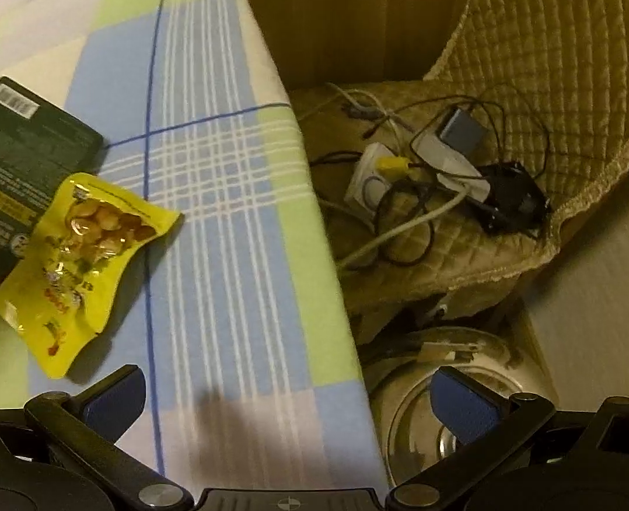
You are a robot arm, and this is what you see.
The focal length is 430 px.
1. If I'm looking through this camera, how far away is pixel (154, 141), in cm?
26.8 centimeters.
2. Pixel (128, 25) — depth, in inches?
13.5 inches.
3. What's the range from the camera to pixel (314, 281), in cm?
21.7 centimeters.
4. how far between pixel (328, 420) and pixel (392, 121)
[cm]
56.3 centimeters.
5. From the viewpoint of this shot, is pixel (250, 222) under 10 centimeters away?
Nope.
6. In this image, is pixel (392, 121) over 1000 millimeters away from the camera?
Nope.
